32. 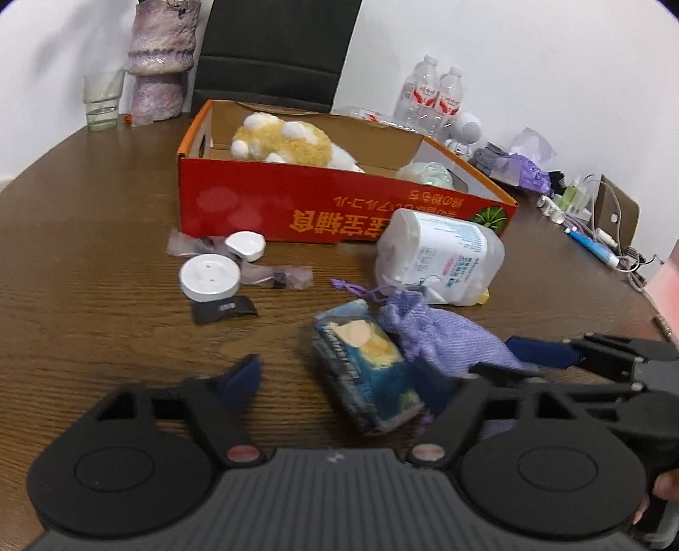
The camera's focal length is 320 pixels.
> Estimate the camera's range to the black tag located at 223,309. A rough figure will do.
19 centimetres
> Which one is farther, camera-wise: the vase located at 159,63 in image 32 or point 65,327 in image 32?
the vase located at 159,63 in image 32
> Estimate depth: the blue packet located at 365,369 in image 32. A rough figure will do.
15 centimetres
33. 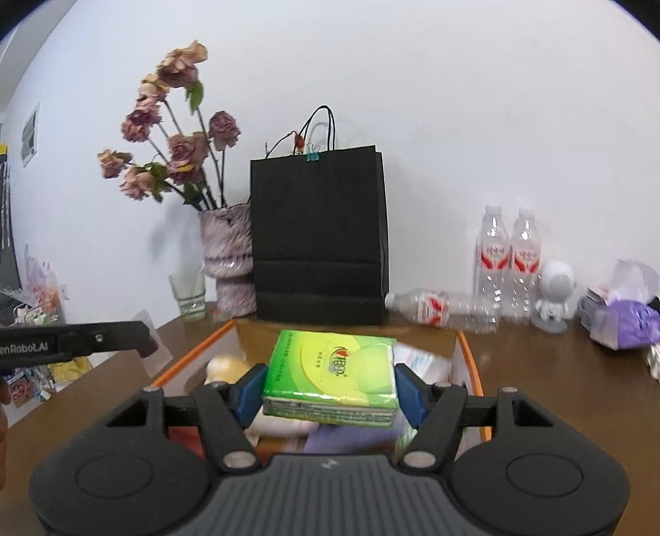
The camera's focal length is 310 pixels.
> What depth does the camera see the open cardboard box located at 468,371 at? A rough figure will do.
31 centimetres
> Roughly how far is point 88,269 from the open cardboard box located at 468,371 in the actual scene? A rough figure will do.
144 centimetres
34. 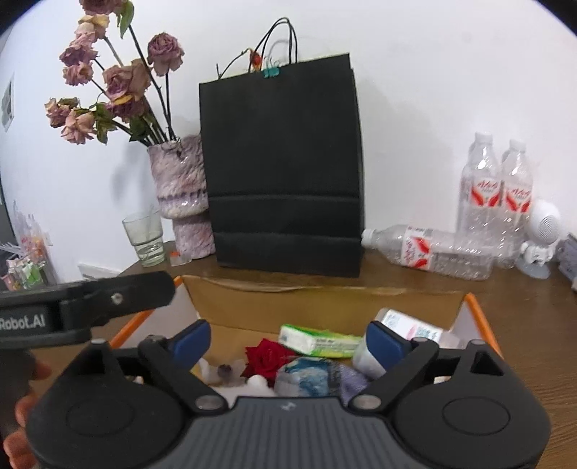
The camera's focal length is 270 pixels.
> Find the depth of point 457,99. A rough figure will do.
33 centimetres
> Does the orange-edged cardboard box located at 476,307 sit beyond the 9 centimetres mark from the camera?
yes
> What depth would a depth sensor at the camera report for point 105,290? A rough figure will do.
10 centimetres
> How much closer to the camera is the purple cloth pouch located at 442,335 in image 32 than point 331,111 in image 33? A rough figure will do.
38 centimetres
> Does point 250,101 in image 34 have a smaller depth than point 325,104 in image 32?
yes
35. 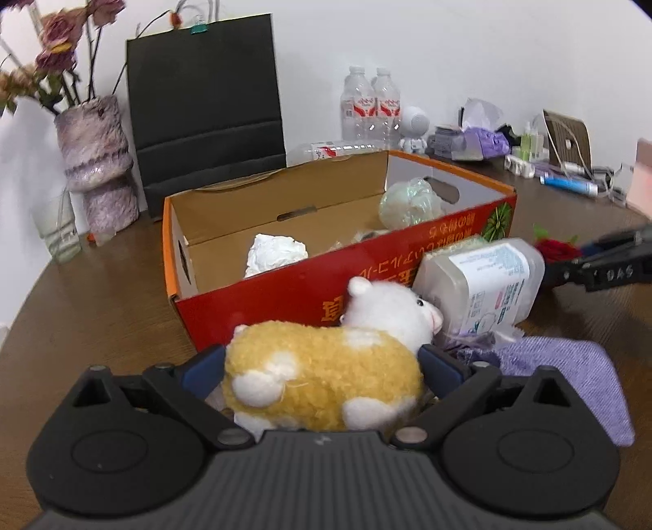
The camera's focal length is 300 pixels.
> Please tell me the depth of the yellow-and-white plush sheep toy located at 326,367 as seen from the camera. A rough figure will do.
12 centimetres
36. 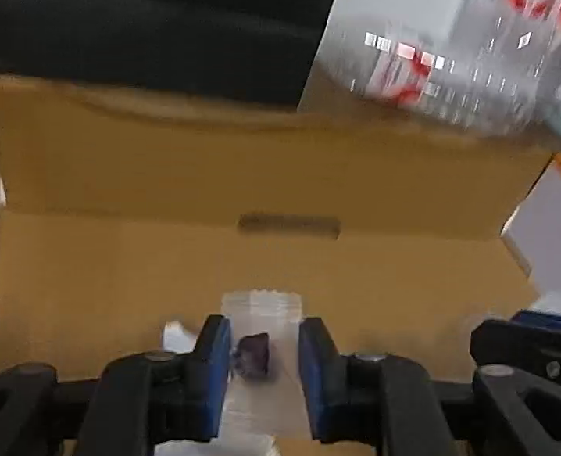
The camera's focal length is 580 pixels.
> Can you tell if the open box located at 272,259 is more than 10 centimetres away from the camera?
yes
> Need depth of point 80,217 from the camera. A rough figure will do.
29 centimetres
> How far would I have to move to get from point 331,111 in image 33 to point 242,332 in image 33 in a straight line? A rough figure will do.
48 centimetres
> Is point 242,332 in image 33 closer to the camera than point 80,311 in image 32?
no
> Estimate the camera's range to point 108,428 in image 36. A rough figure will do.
8 centimetres
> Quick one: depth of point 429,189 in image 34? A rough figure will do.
43 centimetres
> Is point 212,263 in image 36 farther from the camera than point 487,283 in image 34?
no
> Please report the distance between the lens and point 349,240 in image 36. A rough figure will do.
34 centimetres
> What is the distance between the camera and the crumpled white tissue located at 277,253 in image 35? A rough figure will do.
27 centimetres
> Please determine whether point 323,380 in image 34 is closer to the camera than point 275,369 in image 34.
yes
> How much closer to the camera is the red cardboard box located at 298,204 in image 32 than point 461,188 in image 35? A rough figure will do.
11 centimetres
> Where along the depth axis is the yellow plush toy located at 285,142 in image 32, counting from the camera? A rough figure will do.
25 centimetres
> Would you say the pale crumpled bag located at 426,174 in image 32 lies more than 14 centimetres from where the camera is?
yes
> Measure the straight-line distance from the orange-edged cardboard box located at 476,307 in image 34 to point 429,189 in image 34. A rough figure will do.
29 centimetres
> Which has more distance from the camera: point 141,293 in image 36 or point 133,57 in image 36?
point 133,57 in image 36
